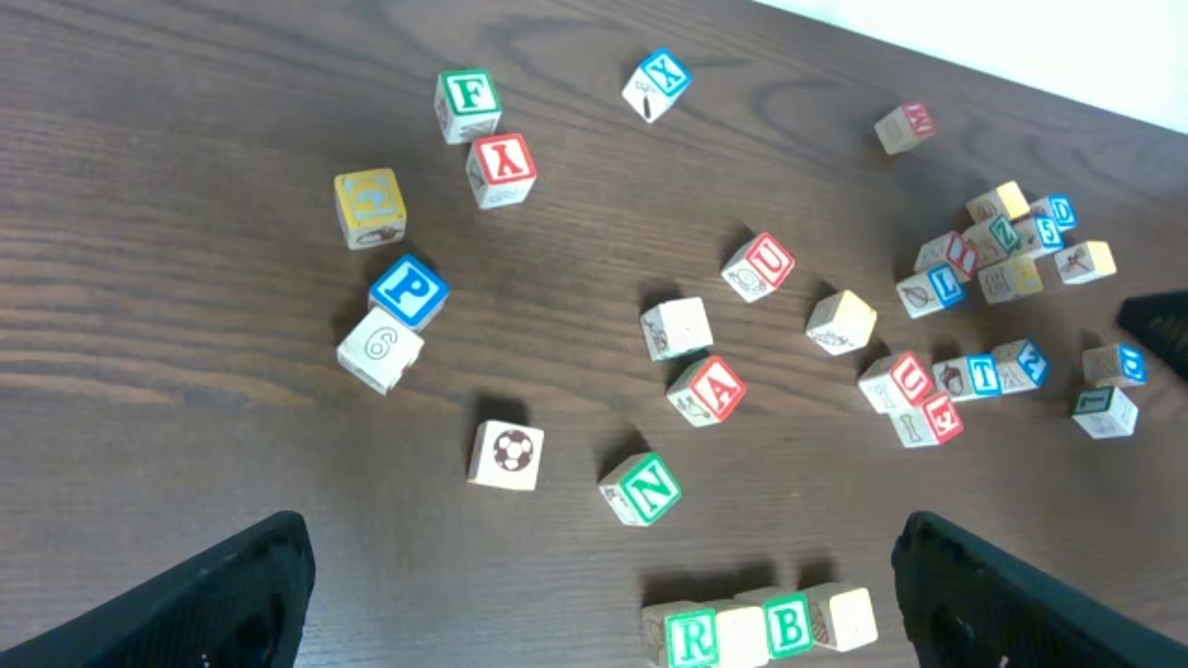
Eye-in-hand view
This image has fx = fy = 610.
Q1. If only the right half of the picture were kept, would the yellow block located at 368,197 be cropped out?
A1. yes

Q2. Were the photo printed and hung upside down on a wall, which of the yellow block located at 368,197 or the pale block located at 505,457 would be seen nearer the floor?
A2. the yellow block

